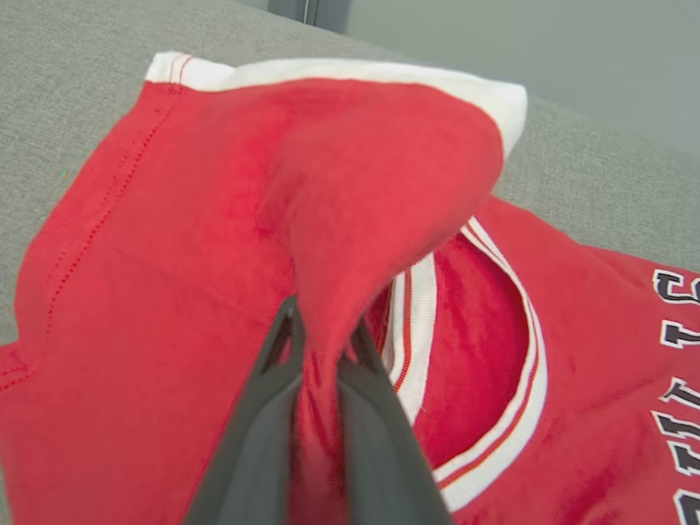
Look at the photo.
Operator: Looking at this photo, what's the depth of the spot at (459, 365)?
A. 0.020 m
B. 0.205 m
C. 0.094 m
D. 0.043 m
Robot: B.
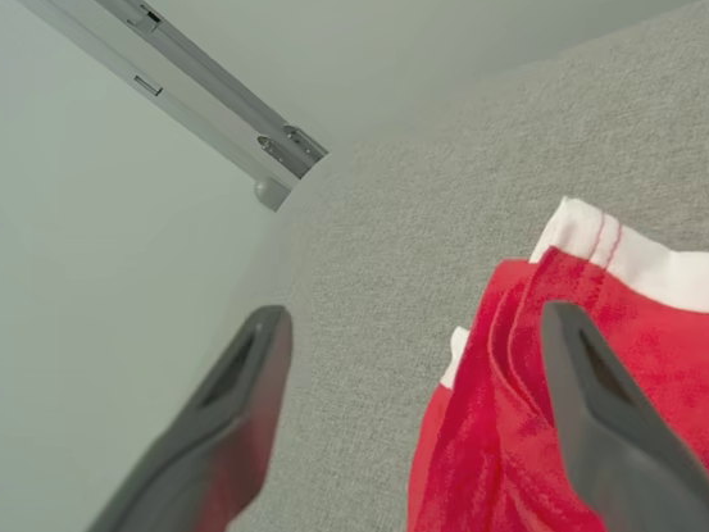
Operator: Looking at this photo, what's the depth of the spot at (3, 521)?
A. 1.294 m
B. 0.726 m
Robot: B.
